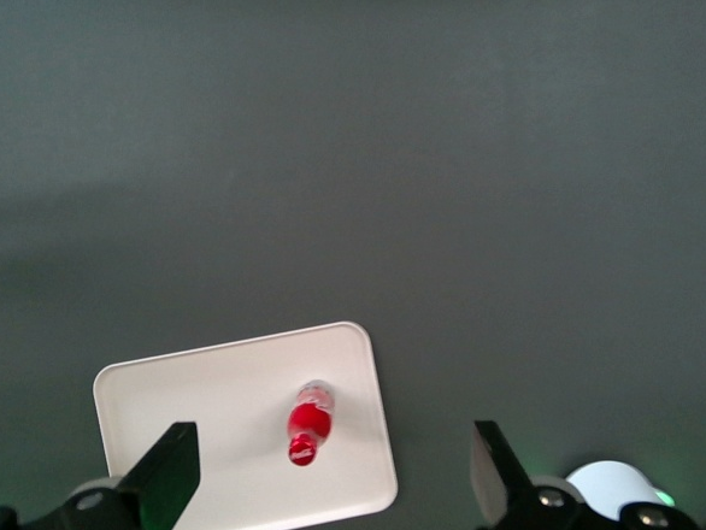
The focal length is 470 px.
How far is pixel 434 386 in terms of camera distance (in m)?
0.647

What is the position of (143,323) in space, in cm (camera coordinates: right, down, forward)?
(-28.4, 7.9, 63.1)

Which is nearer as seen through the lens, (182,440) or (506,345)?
(182,440)

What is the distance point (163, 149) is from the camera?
61.6 cm

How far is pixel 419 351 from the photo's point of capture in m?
0.643

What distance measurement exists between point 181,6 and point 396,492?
28.38 inches

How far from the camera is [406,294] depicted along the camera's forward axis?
0.637 metres

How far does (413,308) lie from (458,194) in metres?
0.168

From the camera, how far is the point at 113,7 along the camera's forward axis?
0.603m

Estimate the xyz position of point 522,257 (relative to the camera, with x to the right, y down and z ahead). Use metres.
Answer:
(0.234, -0.011, 0.638)

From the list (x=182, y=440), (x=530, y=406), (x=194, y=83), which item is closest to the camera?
(x=182, y=440)

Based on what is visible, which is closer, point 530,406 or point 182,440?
point 182,440

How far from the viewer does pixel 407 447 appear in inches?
25.67

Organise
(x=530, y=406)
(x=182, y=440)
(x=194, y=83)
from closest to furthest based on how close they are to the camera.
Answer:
1. (x=182, y=440)
2. (x=194, y=83)
3. (x=530, y=406)

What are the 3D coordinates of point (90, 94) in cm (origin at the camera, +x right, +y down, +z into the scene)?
(-34.3, -22.3, 60.9)

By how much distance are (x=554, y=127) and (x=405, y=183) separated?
0.218 metres

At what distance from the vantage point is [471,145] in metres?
0.626

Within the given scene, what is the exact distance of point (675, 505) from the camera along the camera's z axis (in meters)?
0.669

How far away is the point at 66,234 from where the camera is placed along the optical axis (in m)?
0.620

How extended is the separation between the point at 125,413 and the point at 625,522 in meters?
0.675

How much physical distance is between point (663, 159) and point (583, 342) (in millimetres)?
277

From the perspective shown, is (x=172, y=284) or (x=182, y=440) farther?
(x=172, y=284)

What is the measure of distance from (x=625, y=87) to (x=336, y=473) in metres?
0.667
